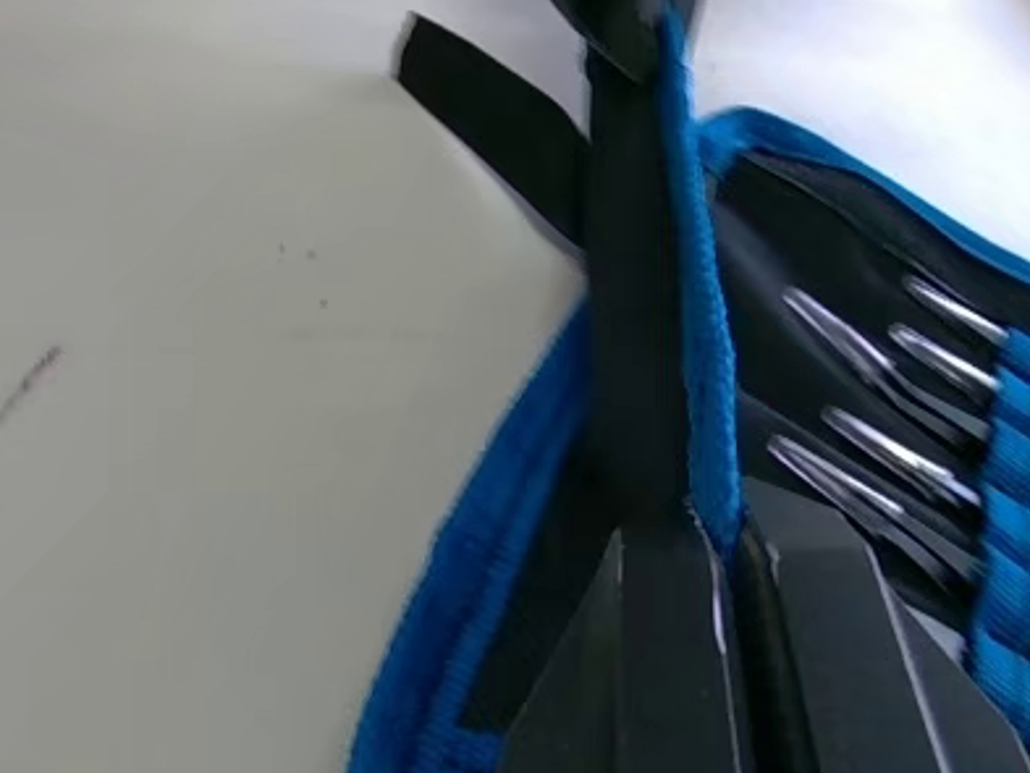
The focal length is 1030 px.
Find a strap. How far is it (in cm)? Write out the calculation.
Location: (496, 113)
Endpoints: (471, 154), (534, 87)
Span in the image = sqrt((534 - 471)^2 + (154 - 87)^2) = 92 px
Real span ≈ 1.9 cm
Distance from the camera = focal length * real span / span in the image = 1030 * 1.9 / 92 = 21.3 cm
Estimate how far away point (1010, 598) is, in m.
0.18
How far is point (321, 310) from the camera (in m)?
0.16
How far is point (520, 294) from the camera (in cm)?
17.9
